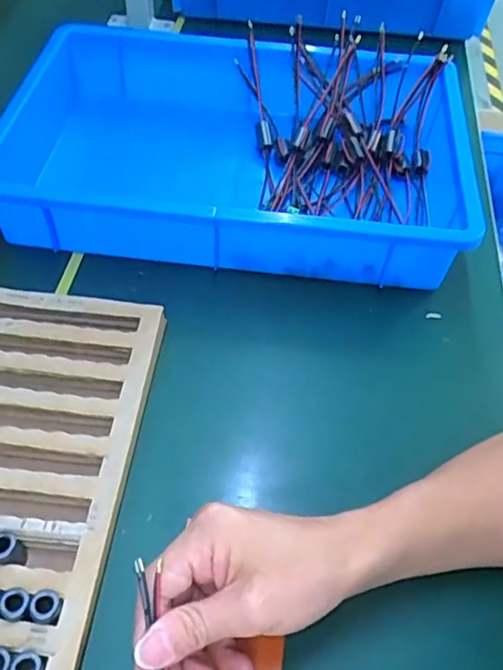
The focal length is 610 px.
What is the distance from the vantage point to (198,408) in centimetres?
46.4

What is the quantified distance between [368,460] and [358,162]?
0.310 metres

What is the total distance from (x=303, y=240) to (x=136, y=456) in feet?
0.719

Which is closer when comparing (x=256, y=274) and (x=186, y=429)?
(x=186, y=429)

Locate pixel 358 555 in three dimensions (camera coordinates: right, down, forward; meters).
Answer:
(0.058, 0.120, 0.330)

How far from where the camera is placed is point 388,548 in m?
0.338

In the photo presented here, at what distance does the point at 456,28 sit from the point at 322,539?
30.16 inches

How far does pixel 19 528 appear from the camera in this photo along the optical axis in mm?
387

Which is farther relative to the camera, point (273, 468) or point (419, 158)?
point (419, 158)

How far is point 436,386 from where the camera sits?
0.501 metres

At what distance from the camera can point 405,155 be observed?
2.087 feet

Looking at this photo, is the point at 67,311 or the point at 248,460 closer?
the point at 248,460

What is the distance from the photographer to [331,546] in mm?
330

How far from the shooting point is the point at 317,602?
0.317 meters

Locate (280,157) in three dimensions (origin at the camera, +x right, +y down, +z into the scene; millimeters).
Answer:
(29, -182, 629)

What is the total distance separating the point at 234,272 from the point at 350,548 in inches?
11.40

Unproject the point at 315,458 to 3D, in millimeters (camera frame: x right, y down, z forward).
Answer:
(48, 93, 457)

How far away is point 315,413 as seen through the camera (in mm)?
484

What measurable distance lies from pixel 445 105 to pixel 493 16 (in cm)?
141.6

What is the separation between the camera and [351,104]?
2.142 ft

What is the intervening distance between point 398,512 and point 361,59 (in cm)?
47.4

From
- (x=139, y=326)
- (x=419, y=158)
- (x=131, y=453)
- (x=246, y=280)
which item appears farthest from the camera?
(x=419, y=158)

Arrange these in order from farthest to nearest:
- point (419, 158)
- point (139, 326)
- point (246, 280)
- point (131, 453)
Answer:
point (419, 158) > point (246, 280) > point (139, 326) > point (131, 453)
